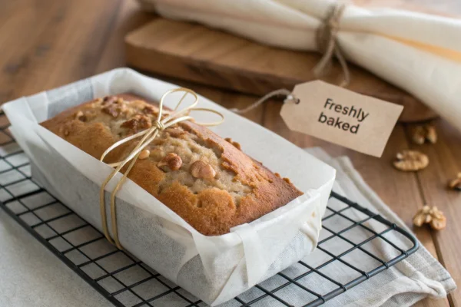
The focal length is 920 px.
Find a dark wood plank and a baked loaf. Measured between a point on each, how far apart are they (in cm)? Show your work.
Dark wood plank: pixel (245, 64), depth ≈ 86.3 cm
Baked loaf: pixel (177, 163), depth ≈ 62.7 cm
Gap in the image plane ≈ 10.4 cm
Depth gap = 86.3 - 62.7 = 23.6 cm
Straight-line distance = sqrt(gap in the image plane^2 + depth gap^2) = sqrt(10.4^2 + 23.6^2) = 25.8 cm
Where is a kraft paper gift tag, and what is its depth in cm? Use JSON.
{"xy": [340, 116], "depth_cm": 69.7}
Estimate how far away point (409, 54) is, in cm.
79.8
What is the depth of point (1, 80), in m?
0.90
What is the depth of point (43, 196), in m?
0.72
